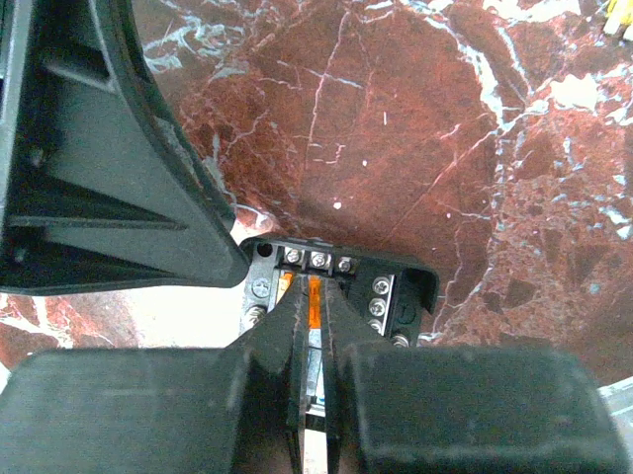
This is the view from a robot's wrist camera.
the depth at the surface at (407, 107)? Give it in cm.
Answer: 18.6 centimeters.
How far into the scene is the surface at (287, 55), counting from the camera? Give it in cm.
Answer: 18.9 centimeters.
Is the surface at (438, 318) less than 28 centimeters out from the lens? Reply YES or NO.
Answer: YES.
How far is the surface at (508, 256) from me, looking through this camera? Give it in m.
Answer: 0.189 meters.
